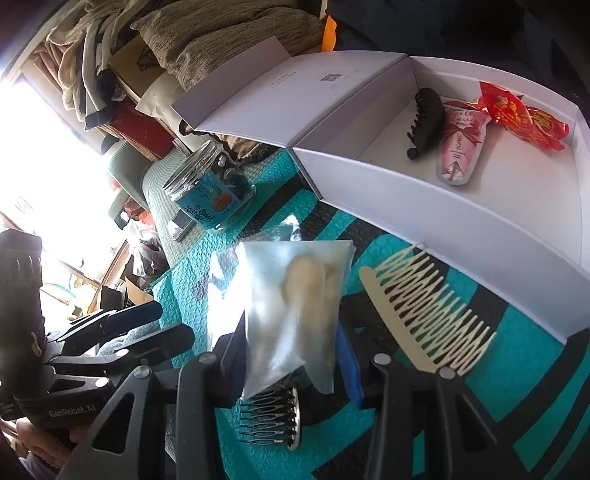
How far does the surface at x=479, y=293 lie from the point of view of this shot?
Approximately 98 millimeters.
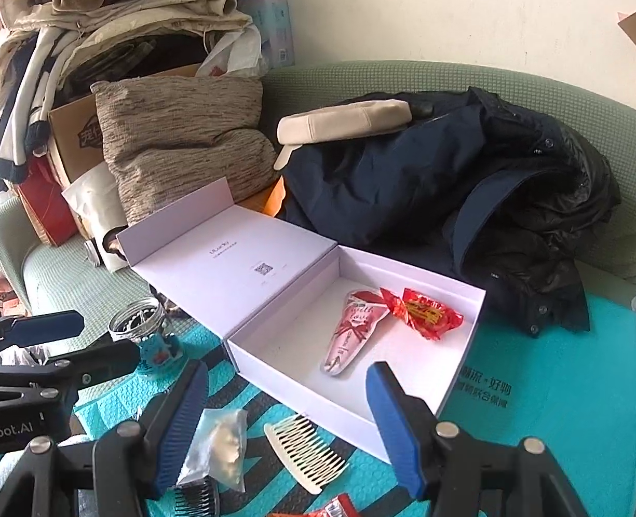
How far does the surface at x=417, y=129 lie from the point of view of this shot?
Approximately 395 millimeters.
